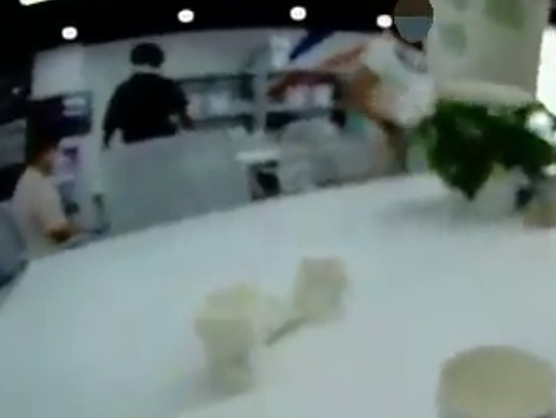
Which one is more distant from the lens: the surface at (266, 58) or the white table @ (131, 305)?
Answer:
the surface at (266, 58)
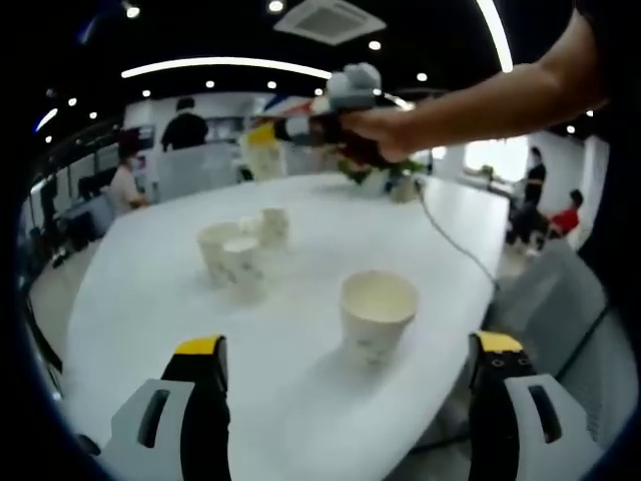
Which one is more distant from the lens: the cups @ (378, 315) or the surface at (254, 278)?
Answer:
the surface at (254, 278)
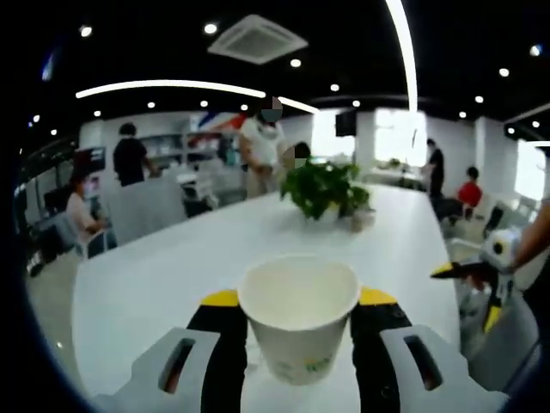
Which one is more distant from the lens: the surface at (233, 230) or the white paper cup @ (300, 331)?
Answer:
the surface at (233, 230)
